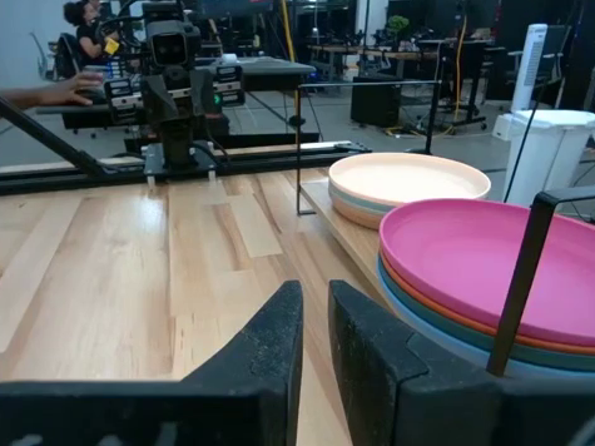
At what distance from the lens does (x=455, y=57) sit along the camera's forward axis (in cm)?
368.6

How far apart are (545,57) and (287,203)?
12.960ft

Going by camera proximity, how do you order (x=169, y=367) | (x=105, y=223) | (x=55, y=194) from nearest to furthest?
(x=169, y=367)
(x=105, y=223)
(x=55, y=194)

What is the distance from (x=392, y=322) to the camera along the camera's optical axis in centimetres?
7.9

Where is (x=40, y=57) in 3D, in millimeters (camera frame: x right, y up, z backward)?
(-2665, 1723, -4079)

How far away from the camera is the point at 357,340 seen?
0.08m

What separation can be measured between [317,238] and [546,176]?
2407mm

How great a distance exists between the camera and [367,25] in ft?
13.89

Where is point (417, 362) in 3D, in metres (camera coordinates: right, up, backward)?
(0.019, -0.022, -0.064)

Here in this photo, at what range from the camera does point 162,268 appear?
45.0cm

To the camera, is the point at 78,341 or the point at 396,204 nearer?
the point at 78,341

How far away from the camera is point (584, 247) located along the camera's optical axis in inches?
13.12

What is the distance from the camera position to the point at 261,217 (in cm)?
57.3

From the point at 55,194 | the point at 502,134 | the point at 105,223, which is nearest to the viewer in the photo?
the point at 105,223

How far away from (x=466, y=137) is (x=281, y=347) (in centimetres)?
407.9

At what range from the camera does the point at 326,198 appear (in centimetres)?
52.5

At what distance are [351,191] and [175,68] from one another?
11.55 inches

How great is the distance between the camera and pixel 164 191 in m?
0.66

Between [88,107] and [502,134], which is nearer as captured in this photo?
[88,107]

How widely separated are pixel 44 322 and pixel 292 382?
38.1cm

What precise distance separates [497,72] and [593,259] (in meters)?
4.14

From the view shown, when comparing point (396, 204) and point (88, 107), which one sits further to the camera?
point (88, 107)

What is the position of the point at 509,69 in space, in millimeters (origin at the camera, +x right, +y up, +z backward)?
(1966, 1426, -3829)
